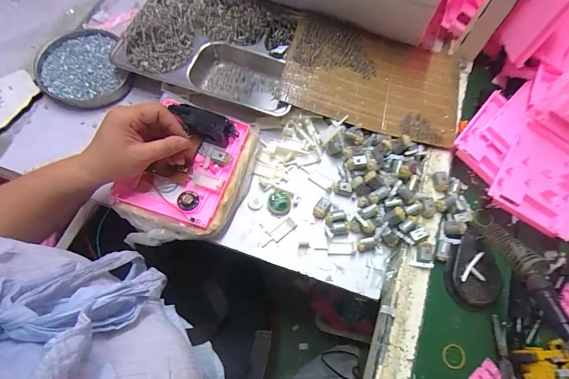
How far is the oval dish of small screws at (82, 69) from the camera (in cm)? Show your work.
Edge pixels: (34, 77), (130, 77)
True span ≈ 15.2 cm
Span in the image = 130 - 34 = 96 px
Focal length ≈ 300 px
Depth = focal length · true span / span in the image = 300 · 15.2 / 96 = 47.5 cm
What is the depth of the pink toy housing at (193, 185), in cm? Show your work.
Edge pixels: (115, 203), (249, 125)
True span ≈ 21.1 cm
Span in the image = √((249 - 115)² + (203 - 125)²) = 155 px
Depth = focal length · true span / span in the image = 300 · 21.1 / 155 = 40.8 cm
